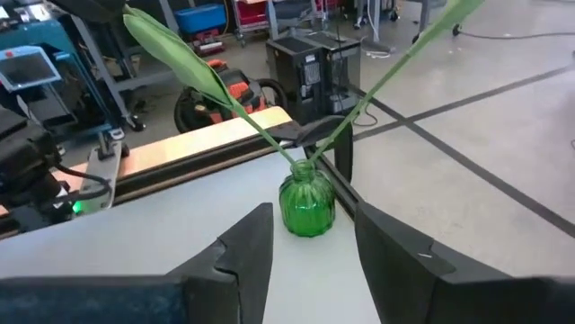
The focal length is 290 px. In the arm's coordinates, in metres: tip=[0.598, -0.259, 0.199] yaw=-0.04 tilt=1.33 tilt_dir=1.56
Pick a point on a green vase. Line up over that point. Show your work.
Green vase: pixel (307, 204)
Where the gripper would land: below the image
Error right in the image: about -0.011 m
Error up in the image: about 0.157 m
Image right, in the arm's axes = (cos(yaw), sin(yaw)) = (cos(-0.04), sin(-0.04)) = (0.999, -0.040)
Image up, in the arm's axes = (-sin(yaw), cos(yaw)) = (0.040, 0.999)
Move = error right * image right + error up * image up = -0.011 * (0.999, -0.040) + 0.157 * (0.040, 0.999) = (-0.005, 0.157) m
Target = tip + move = (0.598, -0.259) + (-0.005, 0.157) = (0.593, -0.102) m
Distance to move = sqrt((-0.005)^2 + 0.157^2) = 0.157 m
Already lined up (within 0.02 m)? 0.157 >= 0.02, so no
